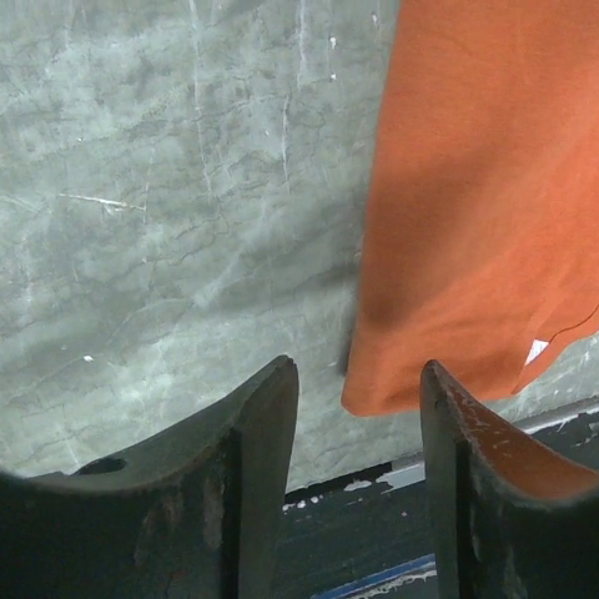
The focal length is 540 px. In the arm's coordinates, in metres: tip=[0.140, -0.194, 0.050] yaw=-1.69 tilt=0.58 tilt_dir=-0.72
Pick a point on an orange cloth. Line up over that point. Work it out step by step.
Orange cloth: pixel (592, 124)
Going straight down, the gripper lands at: (319, 305)
Gap right in the picture ≈ 0.096 m
Gap up in the picture ≈ 0.058 m
Picture right, in the arm's axes = (cos(yaw), sin(yaw)) = (cos(-1.69), sin(-1.69)) = (-0.119, -0.993)
Picture up, in the arm's axes = (-sin(yaw), cos(yaw)) = (0.993, -0.119)
Move = gap right × picture right + gap up × picture up = 0.096 × (-0.119, -0.993) + 0.058 × (0.993, -0.119) = (0.046, -0.102) m
Goal = tip + move = (0.140, -0.194) + (0.046, -0.102) = (0.186, -0.296) m
Distance to move = √(0.046² + (-0.102)²) = 0.112 m
Lined up to begin with (within 0.02 m)? 0.112 ≥ 0.02, so no
